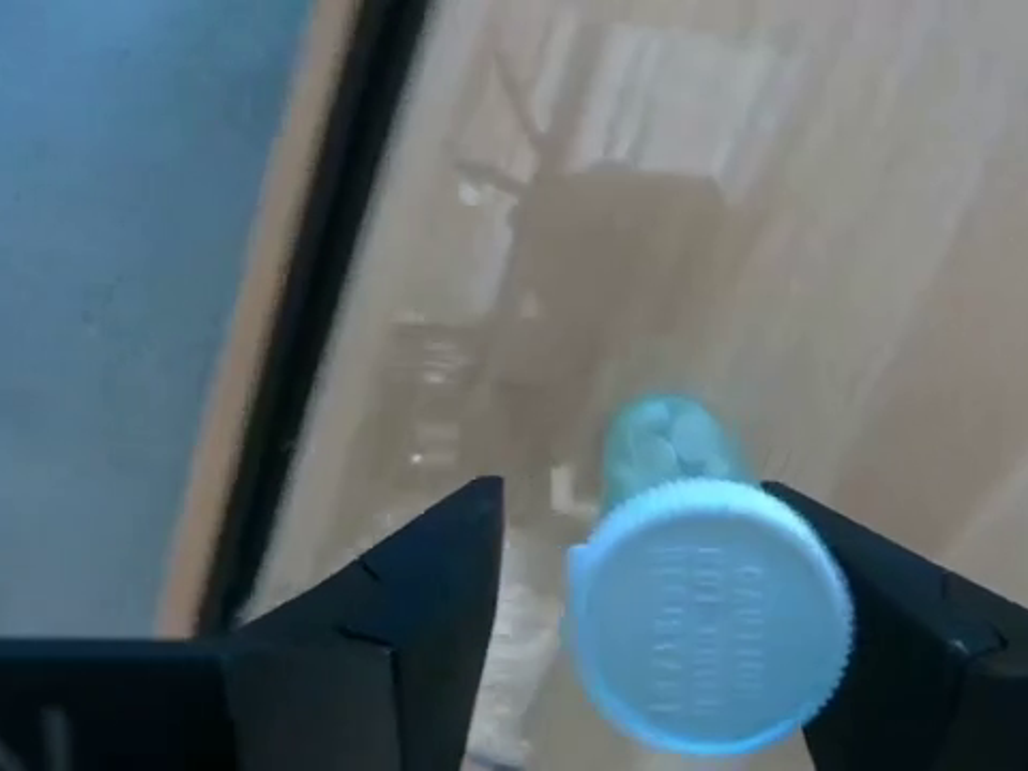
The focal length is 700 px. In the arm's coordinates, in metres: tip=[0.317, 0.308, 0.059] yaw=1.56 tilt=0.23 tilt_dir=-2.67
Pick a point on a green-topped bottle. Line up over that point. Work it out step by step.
Green-topped bottle: pixel (707, 611)
Spot straight below the gripper: (631, 512)
Offset right in the picture ≈ 0.008 m
Offset up in the picture ≈ 0.006 m, ignoring height (the point only appears below the landing spot because of the viewpoint)
Picture right, in the arm's axes = (cos(yaw), sin(yaw)) = (cos(1.56), sin(1.56)) = (0.011, 1.000)
Picture up, in the arm's axes = (-sin(yaw), cos(yaw)) = (-1.000, 0.011)
Move = offset right · picture right + offset up · picture up = 0.008 · (0.011, 1.000) + 0.006 · (-1.000, 0.011) = (-0.006, 0.008) m
Target = tip + move = (0.317, 0.308) + (-0.006, 0.008) = (0.311, 0.316) m
Length of the move = √((-0.006)² + 0.008²) = 0.010 m
Already lined up (within 0.02 m)? 0.010 < 0.02, so yes
